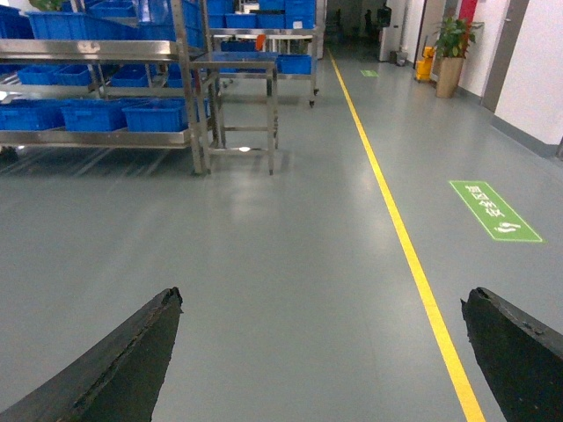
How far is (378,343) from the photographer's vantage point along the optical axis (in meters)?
1.311

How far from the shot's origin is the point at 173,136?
7.580 feet

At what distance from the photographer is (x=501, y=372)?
0.085m

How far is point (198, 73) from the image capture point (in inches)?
88.88

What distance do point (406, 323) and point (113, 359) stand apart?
146.8cm

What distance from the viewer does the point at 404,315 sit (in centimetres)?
143.0

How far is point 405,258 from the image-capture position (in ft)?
5.725

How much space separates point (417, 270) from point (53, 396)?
5.732ft

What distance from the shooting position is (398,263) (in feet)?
5.632

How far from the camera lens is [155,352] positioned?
84mm

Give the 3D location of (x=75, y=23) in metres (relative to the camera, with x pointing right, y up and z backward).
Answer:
(-1.232, 1.138, -2.045)

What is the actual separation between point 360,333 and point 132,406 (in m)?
1.369

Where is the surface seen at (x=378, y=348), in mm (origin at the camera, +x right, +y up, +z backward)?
(334, -477, -1291)

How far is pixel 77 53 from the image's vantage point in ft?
6.728

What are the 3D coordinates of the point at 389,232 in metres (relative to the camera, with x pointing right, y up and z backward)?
(0.562, -0.077, -1.951)

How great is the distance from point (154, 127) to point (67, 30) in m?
0.704
